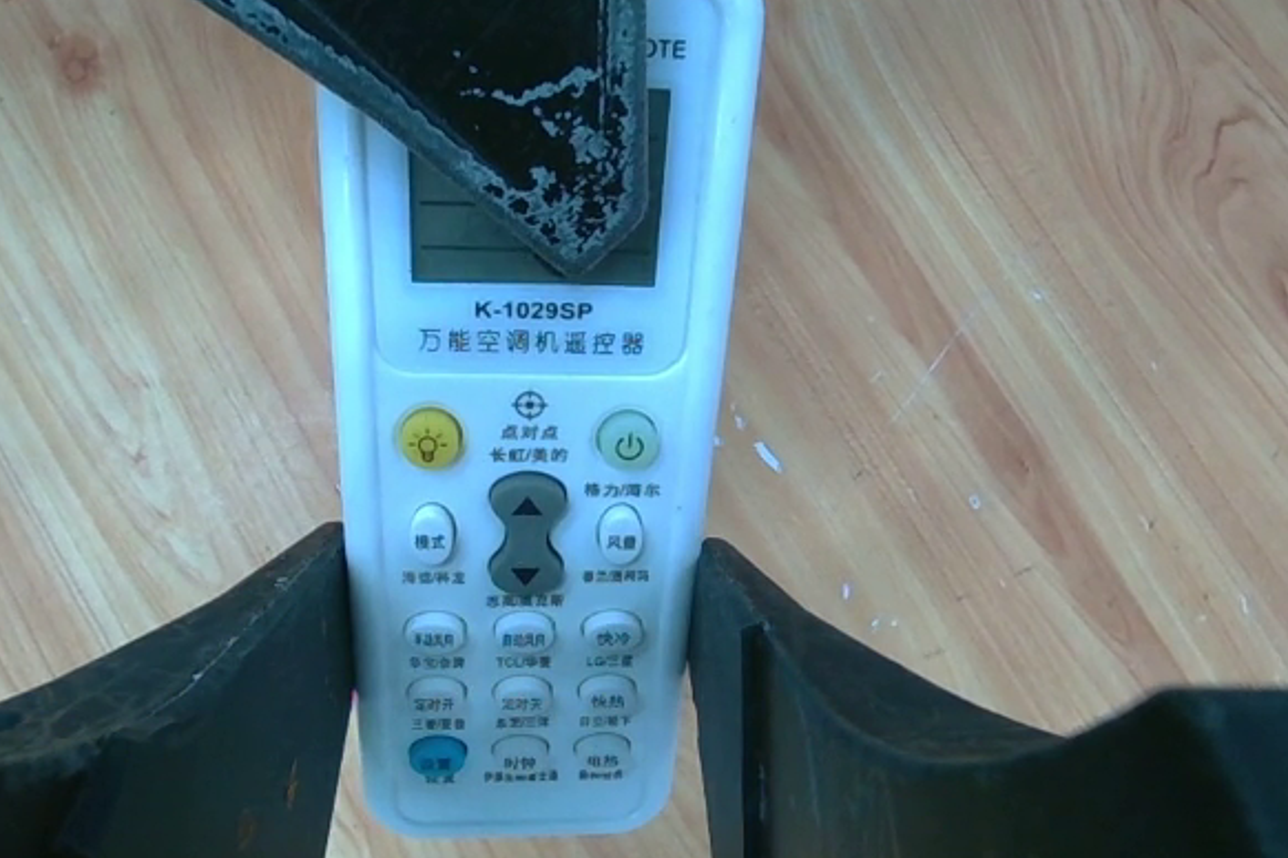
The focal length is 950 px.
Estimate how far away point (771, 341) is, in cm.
23.9
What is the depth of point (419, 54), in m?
0.090
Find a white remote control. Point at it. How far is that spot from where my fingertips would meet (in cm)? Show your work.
Where the fingertips would meet: pixel (523, 554), depth: about 14.9 cm
White remote control: pixel (527, 383), depth: about 11.7 cm
Ahead = object depth - fingertip depth = 11.7 - 14.9 = -3.2 cm
Right of the fingertips: about 0.2 cm
Down from the fingertips: about -2.5 cm
Straight-line distance = sqrt(ahead^2 + right^2 + down^2) = sqrt((-3.2)^2 + 0.2^2 + (-2.5)^2) = 4.1 cm
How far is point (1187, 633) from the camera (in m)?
0.238
